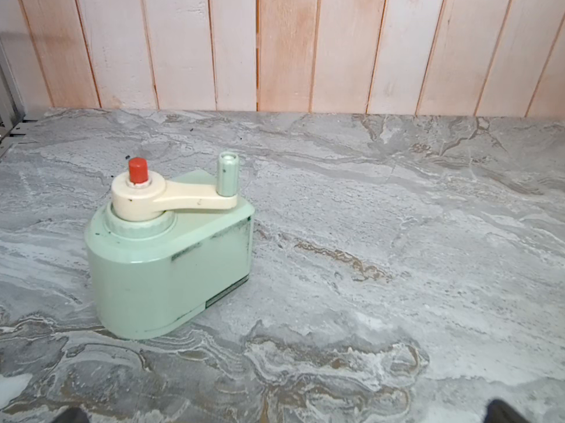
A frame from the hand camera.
Measure the width of the green crank sharpener from the image. Give it in mm. ~86 mm
